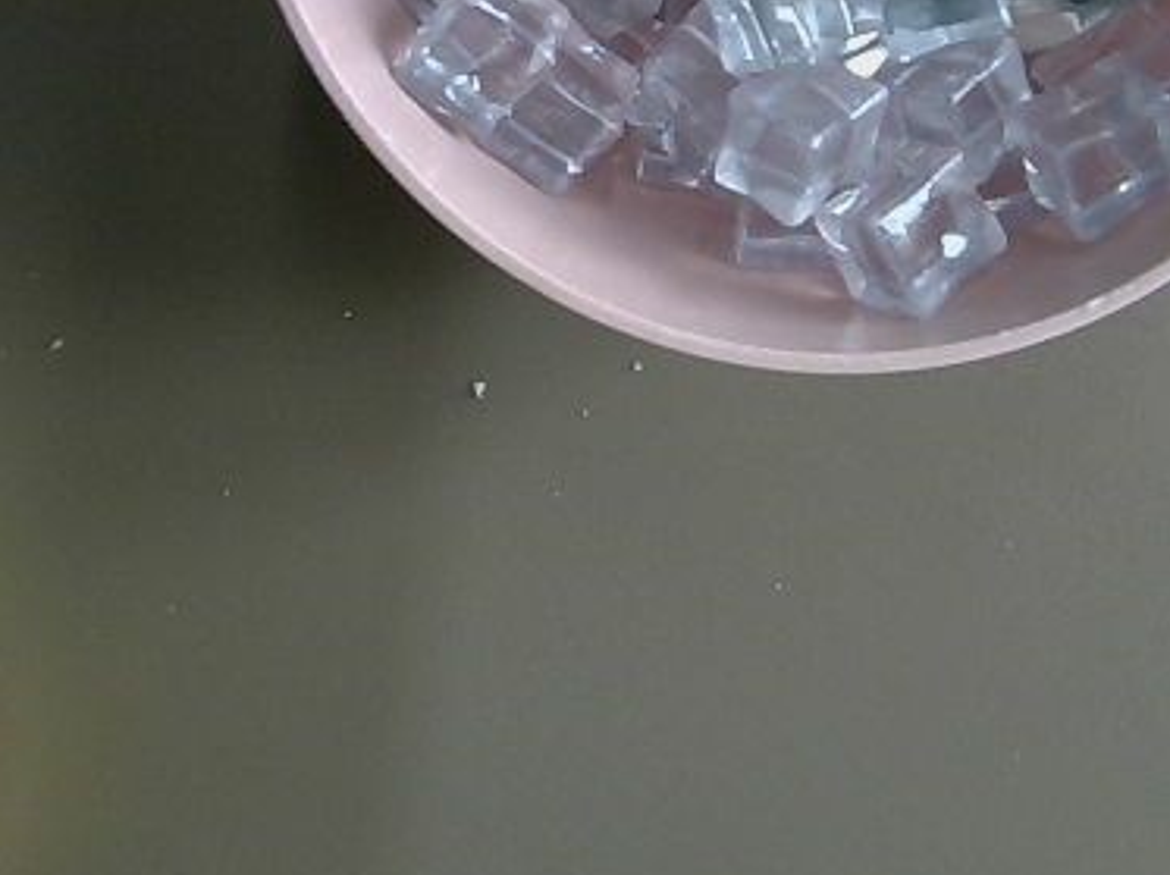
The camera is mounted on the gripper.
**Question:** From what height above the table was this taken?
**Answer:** 33 cm

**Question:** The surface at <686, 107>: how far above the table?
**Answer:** 6 cm

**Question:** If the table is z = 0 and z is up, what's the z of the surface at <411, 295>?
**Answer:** 0 cm

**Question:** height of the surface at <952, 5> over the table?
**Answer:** 9 cm

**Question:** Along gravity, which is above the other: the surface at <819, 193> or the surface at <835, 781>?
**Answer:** the surface at <819, 193>

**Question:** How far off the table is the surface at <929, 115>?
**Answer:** 7 cm

